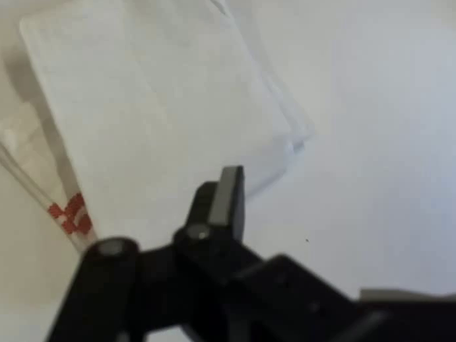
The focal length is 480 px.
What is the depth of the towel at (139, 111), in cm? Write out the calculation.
Physical size ≈ 16.4 cm
Opposite edges: (65, 142), (267, 60)
Size in pixels = √((267 - 65)² + (142 - 60)²) = 218 px
Distance from the camera = focal length · physical size / size in pixels = 480 · 16.4 / 218 = 36.1 cm
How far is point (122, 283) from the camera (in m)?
0.097
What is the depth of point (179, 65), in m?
0.379
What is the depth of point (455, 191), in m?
0.377
